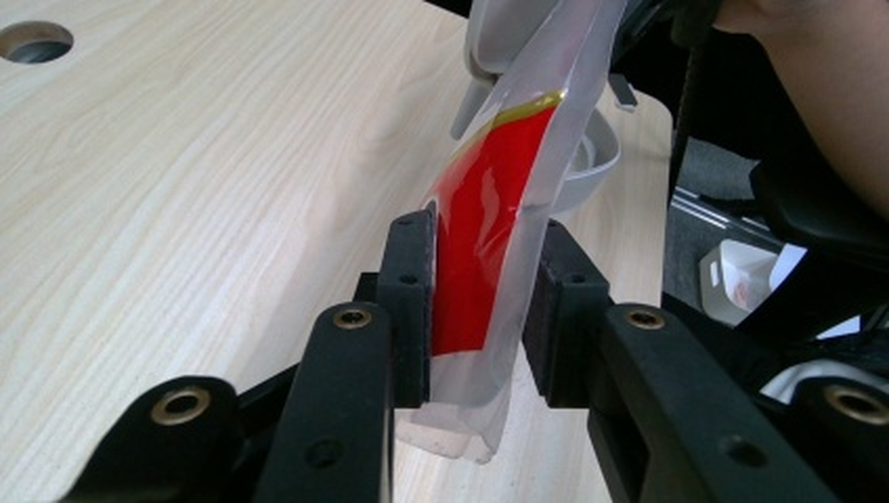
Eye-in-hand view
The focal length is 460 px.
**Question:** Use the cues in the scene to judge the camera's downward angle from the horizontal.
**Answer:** 57 deg

